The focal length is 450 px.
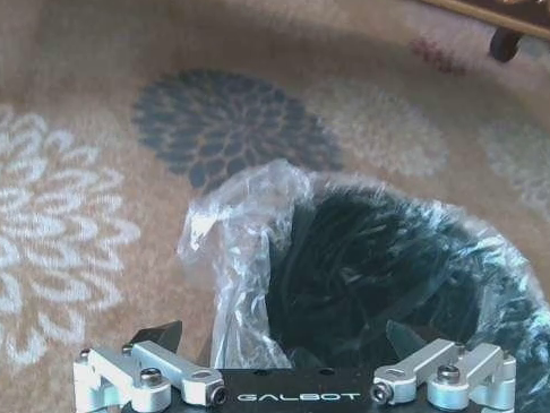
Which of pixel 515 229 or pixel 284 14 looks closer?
pixel 515 229

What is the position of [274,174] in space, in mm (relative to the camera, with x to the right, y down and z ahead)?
(0, -20, 284)

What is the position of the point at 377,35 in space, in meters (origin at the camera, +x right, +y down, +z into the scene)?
(0.297, -0.496, 1.325)

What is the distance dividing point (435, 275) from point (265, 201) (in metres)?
0.169

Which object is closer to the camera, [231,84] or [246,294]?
[246,294]

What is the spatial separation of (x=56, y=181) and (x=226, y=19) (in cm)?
66.0

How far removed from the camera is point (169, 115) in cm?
73.4

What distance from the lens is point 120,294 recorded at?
1.595ft

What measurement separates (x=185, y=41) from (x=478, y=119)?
749 mm

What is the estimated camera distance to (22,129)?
0.602 metres

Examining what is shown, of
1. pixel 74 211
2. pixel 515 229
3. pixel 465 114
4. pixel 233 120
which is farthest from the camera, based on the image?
pixel 465 114

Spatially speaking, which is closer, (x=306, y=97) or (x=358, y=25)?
(x=306, y=97)

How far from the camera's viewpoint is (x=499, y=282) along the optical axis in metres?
0.322

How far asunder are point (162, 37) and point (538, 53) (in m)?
1.580

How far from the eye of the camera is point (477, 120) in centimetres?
114.9

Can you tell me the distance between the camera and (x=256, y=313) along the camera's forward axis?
0.218 m

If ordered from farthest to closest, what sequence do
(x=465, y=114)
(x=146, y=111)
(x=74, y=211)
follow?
(x=465, y=114), (x=146, y=111), (x=74, y=211)

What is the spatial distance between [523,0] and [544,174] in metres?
0.608

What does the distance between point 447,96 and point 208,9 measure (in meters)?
0.644

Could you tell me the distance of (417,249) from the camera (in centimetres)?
35.7

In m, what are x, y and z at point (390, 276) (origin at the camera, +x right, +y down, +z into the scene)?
(0.096, 0.059, 0.371)

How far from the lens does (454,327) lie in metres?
0.348

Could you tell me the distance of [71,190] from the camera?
56.1 centimetres
